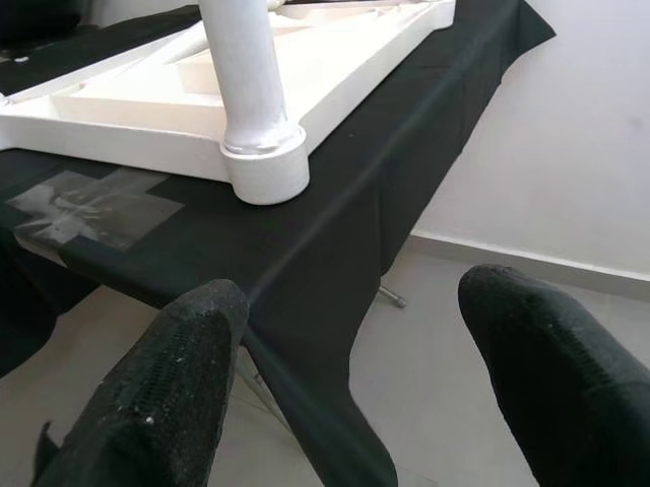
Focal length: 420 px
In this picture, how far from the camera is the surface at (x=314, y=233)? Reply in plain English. In this image, the depth of the surface at (x=314, y=233) is roughly 268 mm.
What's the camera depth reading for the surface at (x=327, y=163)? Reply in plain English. The distance between the lens and the surface at (x=327, y=163) is 329 mm.
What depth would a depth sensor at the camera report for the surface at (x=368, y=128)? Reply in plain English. The distance between the camera and the surface at (x=368, y=128) comes out to 372 mm.
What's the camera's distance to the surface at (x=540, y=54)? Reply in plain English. In camera coordinates, the surface at (x=540, y=54) has a depth of 806 mm.
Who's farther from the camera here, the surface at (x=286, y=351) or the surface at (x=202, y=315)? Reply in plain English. Measured from the camera, the farther of the surface at (x=286, y=351) and the surface at (x=202, y=315) is the surface at (x=286, y=351).
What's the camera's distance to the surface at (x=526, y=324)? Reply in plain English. Looking through the camera, the surface at (x=526, y=324) is about 72 mm away.
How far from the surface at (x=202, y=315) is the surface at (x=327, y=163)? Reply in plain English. The direct distance between the surface at (x=327, y=163) and the surface at (x=202, y=315) works out to 263 mm.
